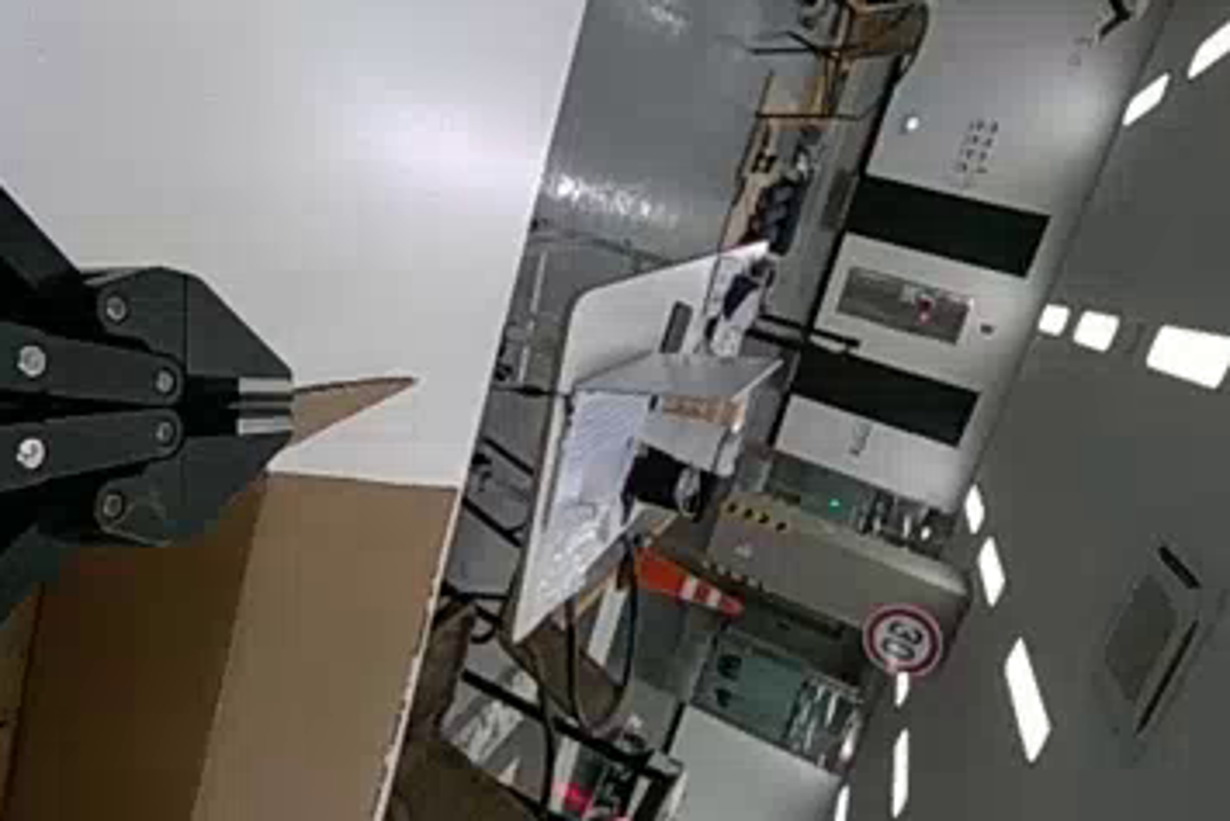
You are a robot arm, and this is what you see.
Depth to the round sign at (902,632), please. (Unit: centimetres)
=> 459.1 centimetres
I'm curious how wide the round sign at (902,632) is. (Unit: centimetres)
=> 44.4 centimetres
